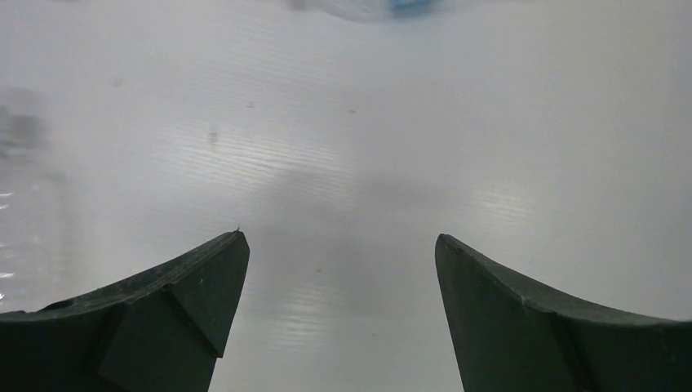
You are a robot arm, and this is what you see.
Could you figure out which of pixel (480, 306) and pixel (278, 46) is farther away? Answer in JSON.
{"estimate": "pixel (278, 46)"}
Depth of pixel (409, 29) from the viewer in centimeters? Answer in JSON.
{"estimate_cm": 27.9}
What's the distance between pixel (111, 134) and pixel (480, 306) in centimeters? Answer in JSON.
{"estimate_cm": 26.4}
